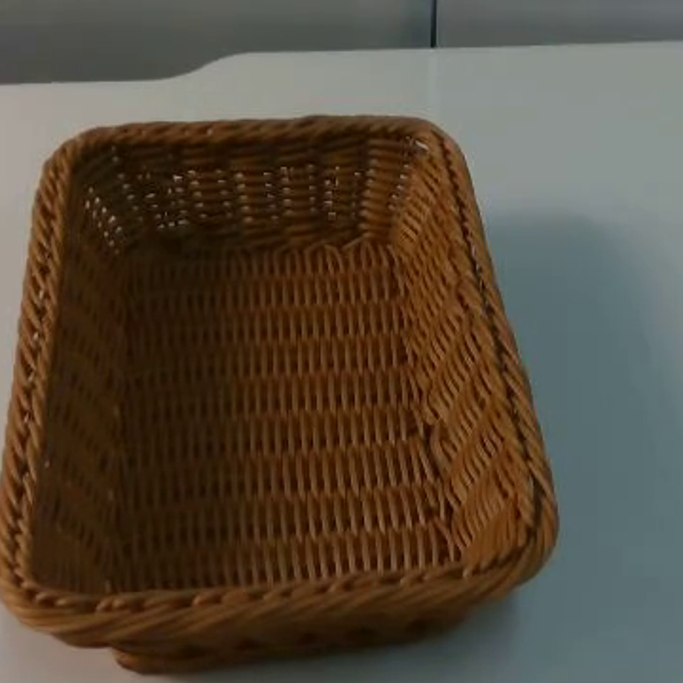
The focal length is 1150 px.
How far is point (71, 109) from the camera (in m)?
0.691
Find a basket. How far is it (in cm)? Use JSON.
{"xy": [262, 389], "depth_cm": 53.4}
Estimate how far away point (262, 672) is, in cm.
44.2
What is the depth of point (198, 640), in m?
0.401
